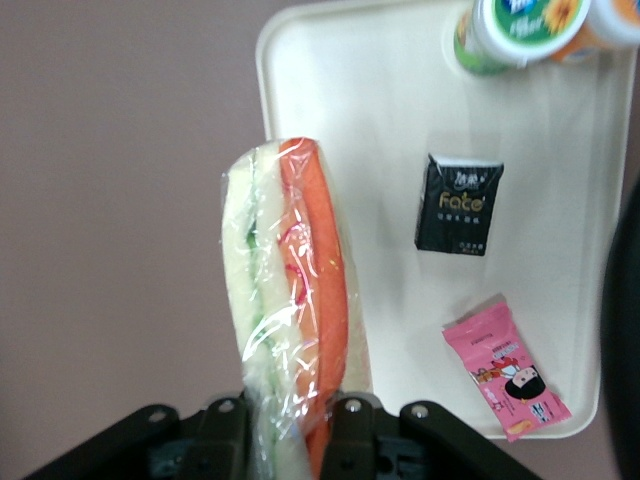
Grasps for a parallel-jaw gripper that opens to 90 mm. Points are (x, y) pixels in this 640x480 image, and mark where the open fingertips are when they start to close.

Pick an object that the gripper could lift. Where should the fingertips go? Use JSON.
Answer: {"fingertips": [[404, 198], [499, 209]]}

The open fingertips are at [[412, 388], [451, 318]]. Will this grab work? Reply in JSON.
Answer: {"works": false, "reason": "slips"}

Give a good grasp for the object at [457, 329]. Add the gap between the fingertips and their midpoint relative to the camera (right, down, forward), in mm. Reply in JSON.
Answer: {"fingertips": [[463, 381], [536, 345]], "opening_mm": 70, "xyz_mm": [154, 109, 337]}

